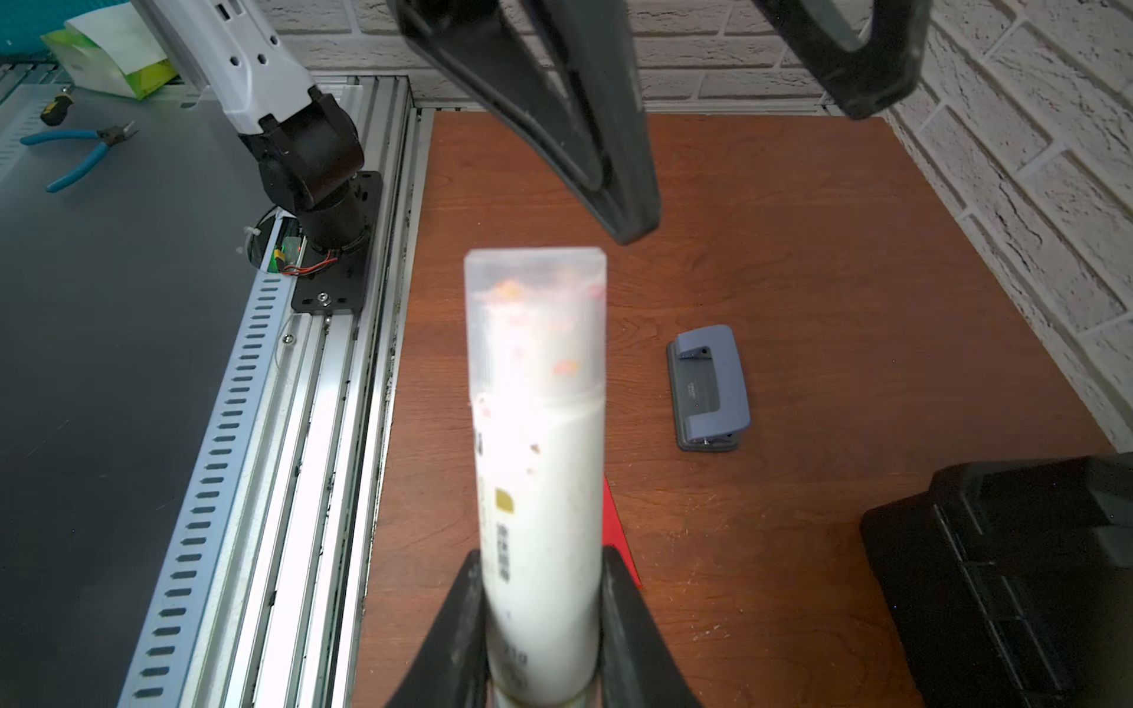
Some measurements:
Query: gripper aperture needed for the translucent cap in cm? Just the number.
Result: 2.2
Query: Please report the distance between the lens and the translucent cap. In cm, please. Just the number.
Result: 5.9
